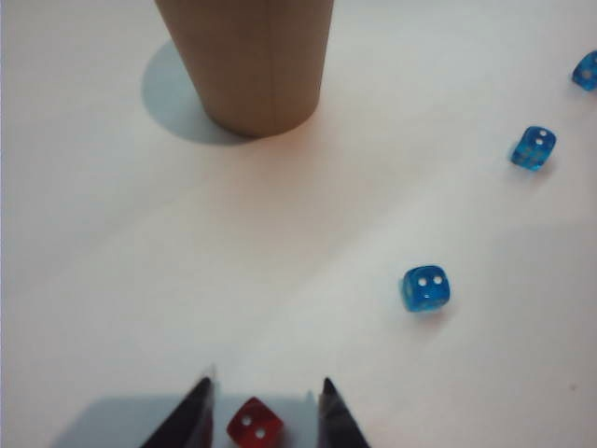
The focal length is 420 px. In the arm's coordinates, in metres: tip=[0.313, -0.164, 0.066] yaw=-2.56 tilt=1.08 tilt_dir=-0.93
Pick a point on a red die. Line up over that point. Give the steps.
Red die: pixel (256, 428)
Where the gripper would land: (278, 412)
Error right in the picture ≈ -0.005 m
Error up in the picture ≈ -0.004 m
Picture right, in the arm's axes = (cos(yaw), sin(yaw)) = (cos(-2.56), sin(-2.56)) = (-0.836, -0.549)
Picture up, in the arm's axes = (-sin(yaw), cos(yaw)) = (0.549, -0.836)
Move = error right * picture right + error up * picture up = -0.005 * (-0.836, -0.549) + (-0.004) * (0.549, -0.836) = (0.002, 0.006) m
Target = tip + move = (0.313, -0.164) + (0.002, 0.006) = (0.315, -0.158) m
Length of the move = sqrt(0.002^2 + 0.006^2) = 0.006 m
Lined up already (within 0.02 m)? 0.006 < 0.02, so yes
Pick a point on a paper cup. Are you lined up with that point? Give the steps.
Paper cup: pixel (250, 58)
Where the gripper would land: (278, 412)
Error right in the picture ≈ -0.009 m
Error up in the picture ≈ 0.097 m
Picture right, in the arm's axes = (cos(yaw), sin(yaw)) = (cos(-2.56), sin(-2.56)) = (-0.836, -0.549)
Picture up, in the arm's axes = (-sin(yaw), cos(yaw)) = (0.549, -0.836)
Move = error right * picture right + error up * picture up = -0.009 * (-0.836, -0.549) + 0.097 * (0.549, -0.836) = (0.061, -0.076) m
Target = tip + move = (0.313, -0.164) + (0.061, -0.076) = (0.374, -0.240) m
Length of the move = sqrt(0.061^2 + (-0.076)^2) = 0.097 m
Lined up (within 0.02 m)? 0.097 >= 0.02, so no
